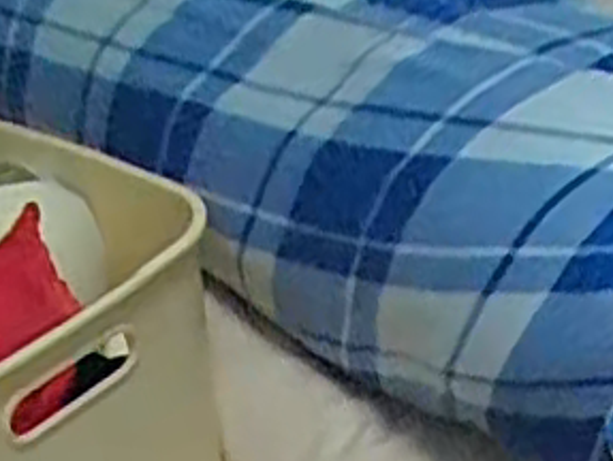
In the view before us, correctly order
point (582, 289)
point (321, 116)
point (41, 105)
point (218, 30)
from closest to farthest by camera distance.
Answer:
point (582, 289), point (321, 116), point (218, 30), point (41, 105)

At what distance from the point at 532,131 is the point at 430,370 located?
12.6 cm

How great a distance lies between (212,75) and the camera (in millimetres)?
721

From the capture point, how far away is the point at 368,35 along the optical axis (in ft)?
2.158

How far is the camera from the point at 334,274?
2.098 feet

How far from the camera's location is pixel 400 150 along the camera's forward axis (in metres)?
0.603

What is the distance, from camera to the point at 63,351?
0.567 m

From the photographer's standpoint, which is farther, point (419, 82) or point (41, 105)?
point (41, 105)

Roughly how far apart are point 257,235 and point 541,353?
0.201 metres

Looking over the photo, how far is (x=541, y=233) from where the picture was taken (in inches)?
20.98

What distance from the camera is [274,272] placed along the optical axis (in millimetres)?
691

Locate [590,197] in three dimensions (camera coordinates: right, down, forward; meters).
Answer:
(0.123, -0.014, 0.530)

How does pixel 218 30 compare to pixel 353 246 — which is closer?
pixel 353 246

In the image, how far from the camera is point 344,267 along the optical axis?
62.6 centimetres

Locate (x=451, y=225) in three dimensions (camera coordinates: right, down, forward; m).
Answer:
(0.066, -0.002, 0.561)

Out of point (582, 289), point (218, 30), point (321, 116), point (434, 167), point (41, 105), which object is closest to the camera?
point (582, 289)

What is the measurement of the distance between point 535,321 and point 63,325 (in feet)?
0.695

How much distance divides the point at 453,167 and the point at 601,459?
15.0 cm

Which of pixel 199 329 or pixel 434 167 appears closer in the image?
pixel 434 167

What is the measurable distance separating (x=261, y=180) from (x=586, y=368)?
224mm

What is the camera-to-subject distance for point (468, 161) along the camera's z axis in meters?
0.567

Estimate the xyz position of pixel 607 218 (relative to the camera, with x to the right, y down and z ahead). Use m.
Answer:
(0.129, -0.005, 0.526)

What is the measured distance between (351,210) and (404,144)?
0.042 meters
